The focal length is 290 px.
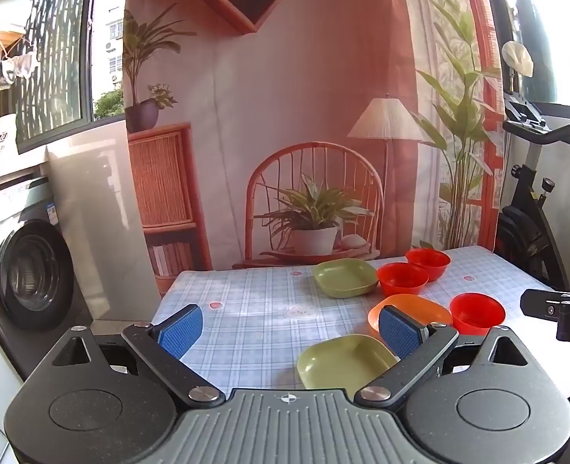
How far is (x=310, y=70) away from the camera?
2.239ft

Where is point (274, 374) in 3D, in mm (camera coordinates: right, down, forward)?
(-17, 222, 415)

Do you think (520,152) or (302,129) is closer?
(302,129)

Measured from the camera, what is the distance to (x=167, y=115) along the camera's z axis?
70.4 cm

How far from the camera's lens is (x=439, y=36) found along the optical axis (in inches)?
25.14

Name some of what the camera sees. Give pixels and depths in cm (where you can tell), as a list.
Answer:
- printed backdrop cloth [294,130]: 74.0 cm
- checked tablecloth [252,318]: 55.7 cm
- orange square plate [419,307]: 50.6 cm
- washing machine [25,271]

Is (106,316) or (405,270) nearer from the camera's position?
(405,270)

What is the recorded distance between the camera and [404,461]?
0.122ft

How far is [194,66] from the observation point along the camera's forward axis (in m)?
0.66

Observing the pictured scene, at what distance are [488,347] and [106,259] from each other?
62.42 inches

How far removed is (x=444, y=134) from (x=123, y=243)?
4.697ft

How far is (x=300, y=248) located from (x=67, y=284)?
1188mm

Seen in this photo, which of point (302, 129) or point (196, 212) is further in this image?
point (196, 212)

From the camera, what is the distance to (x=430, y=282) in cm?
61.9

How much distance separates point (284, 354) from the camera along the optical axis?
458 millimetres

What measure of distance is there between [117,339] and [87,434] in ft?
0.15

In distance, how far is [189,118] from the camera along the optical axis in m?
0.71

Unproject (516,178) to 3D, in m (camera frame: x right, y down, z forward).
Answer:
(0.891, -0.212, 0.836)
